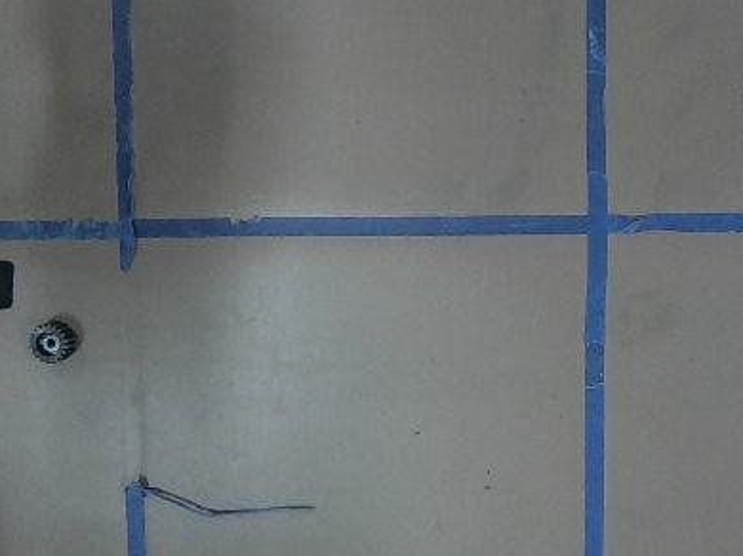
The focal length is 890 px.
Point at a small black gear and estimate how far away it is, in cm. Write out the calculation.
Pixel: (54, 341)
Edge pixels: (32, 352), (75, 330)
Size in pixels = √((75 - 32)² + (352 - 330)²) = 48 px
True size ≈ 2.5 cm
Depth = focal length · true size / size in pixels = 890 · 2.5 / 48 = 46.4 cm
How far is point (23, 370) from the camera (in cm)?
47.7
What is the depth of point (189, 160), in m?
0.462
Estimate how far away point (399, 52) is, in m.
0.452
